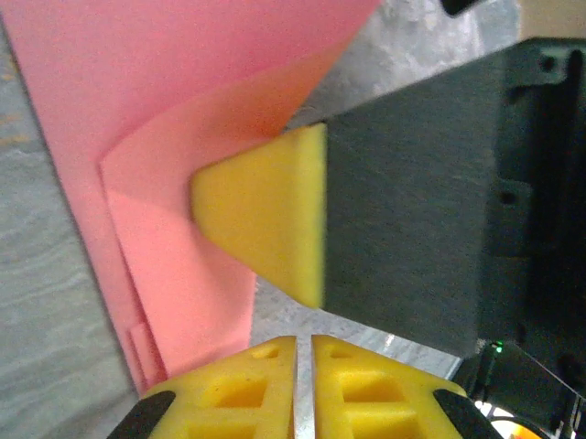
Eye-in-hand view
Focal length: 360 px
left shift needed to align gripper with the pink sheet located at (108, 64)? Yes.
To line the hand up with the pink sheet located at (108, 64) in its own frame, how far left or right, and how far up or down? The gripper should go 1.6 inches left and 2.7 inches up.
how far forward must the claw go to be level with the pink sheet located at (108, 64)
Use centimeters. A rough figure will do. 1 centimeter.
